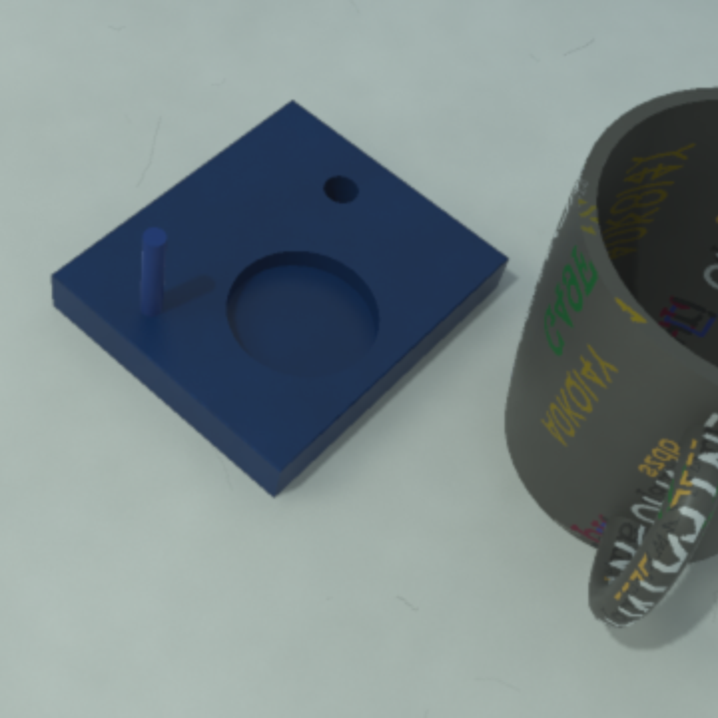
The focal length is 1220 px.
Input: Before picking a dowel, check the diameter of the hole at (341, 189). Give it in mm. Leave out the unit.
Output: 11
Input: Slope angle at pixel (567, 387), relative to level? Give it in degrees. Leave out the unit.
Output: 86
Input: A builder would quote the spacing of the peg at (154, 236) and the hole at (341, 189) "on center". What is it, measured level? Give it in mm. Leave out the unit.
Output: 73
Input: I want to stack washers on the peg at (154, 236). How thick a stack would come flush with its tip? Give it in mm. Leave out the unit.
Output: 31
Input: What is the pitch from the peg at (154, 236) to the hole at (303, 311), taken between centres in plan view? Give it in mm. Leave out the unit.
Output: 42
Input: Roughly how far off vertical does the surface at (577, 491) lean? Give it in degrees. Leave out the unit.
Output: 8
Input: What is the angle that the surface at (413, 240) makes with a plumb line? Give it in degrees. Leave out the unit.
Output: 90
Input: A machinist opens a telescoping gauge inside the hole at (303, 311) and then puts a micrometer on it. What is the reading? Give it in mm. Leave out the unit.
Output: 44
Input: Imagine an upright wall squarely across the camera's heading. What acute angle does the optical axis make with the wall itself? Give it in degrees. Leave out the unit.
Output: 35
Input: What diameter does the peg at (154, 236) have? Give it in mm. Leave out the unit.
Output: 6
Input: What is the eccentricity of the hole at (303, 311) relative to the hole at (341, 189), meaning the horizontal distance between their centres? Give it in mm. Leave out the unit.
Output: 48
